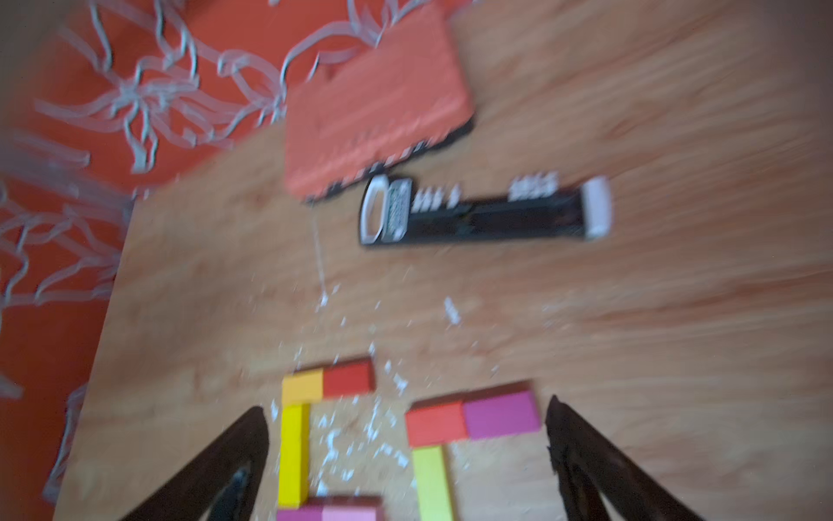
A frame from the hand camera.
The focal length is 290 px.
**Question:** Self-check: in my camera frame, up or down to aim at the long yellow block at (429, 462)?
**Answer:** down

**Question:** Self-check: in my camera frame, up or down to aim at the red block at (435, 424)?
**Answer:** down

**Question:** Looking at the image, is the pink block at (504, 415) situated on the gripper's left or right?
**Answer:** right

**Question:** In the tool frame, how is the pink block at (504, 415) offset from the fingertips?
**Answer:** 0.082 m to the right, then 0.139 m down, then 0.105 m forward

